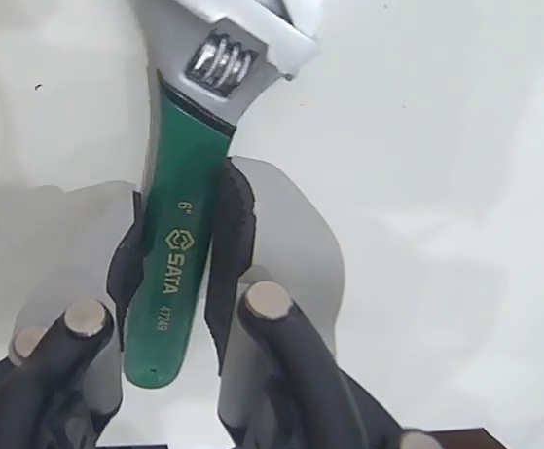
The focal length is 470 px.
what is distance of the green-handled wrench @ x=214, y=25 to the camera The camera is 0.089 m from the green-handled wrench @ x=214, y=25.
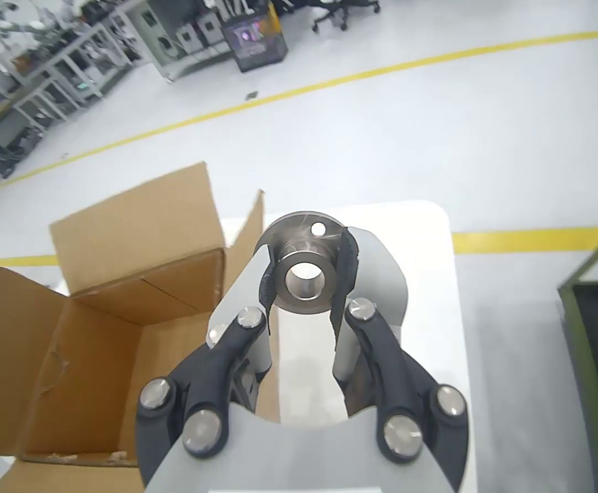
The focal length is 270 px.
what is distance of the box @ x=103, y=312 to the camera The camera is 0.463 m from the box @ x=103, y=312.
